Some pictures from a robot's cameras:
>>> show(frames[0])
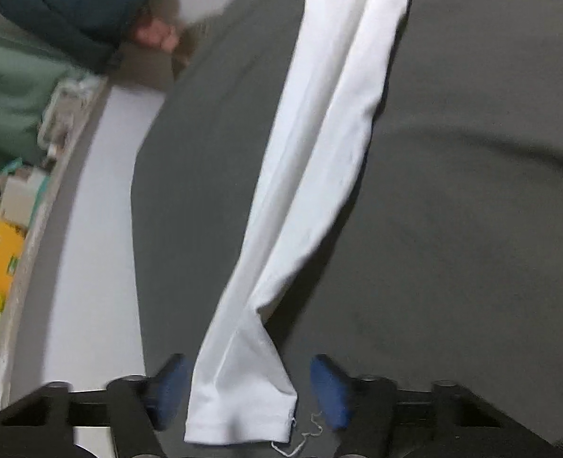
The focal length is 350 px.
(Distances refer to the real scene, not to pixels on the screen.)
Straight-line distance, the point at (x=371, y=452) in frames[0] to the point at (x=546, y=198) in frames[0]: 13.6 centimetres.
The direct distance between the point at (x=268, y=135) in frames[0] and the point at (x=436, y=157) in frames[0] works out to 18.9 centimetres.
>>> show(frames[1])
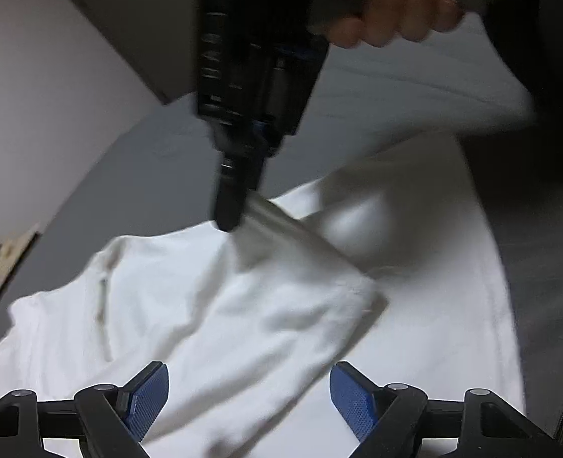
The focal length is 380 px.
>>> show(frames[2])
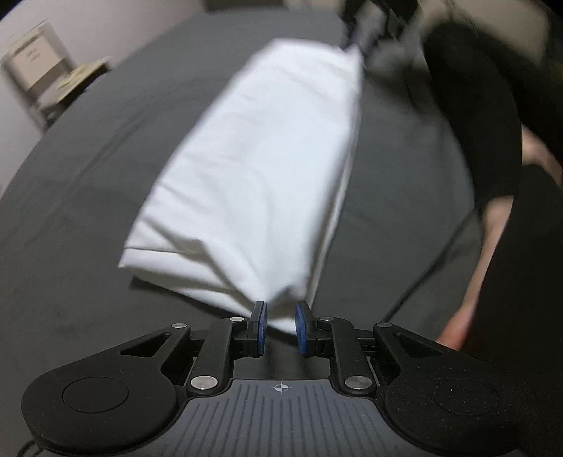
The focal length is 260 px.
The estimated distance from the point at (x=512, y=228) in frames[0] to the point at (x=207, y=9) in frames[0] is 168.1 centimetres.
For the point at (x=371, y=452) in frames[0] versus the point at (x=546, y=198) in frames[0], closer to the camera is the point at (x=371, y=452) in frames[0].
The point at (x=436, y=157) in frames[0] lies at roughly 18.6 centimetres from the camera.
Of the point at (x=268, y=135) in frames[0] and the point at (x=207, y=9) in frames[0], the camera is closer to the point at (x=268, y=135) in frames[0].
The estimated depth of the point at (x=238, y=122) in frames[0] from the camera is 40.6 centimetres.
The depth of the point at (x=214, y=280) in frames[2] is 18.9 centimetres.
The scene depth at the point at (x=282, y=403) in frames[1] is 16.0 centimetres.
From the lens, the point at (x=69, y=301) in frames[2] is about 23.4 centimetres away.
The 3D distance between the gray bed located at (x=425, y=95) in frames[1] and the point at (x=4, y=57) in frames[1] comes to 237.8 centimetres.
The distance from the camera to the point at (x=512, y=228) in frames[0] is 14.0 centimetres.
